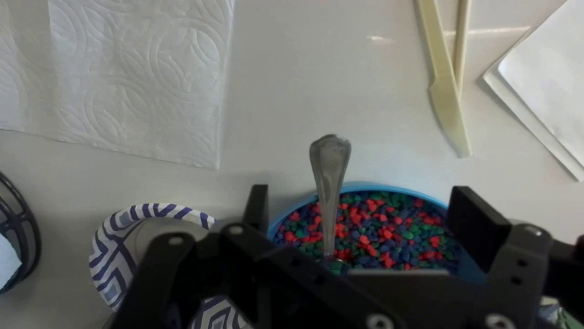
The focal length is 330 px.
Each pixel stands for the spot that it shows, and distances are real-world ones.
What distance separates pixel (x=503, y=311) from pixel (x=194, y=30)?
0.235 metres
What is the depth value of pixel (x=503, y=311)?
0.072 metres
Camera distance of pixel (x=480, y=127)?
0.246 metres
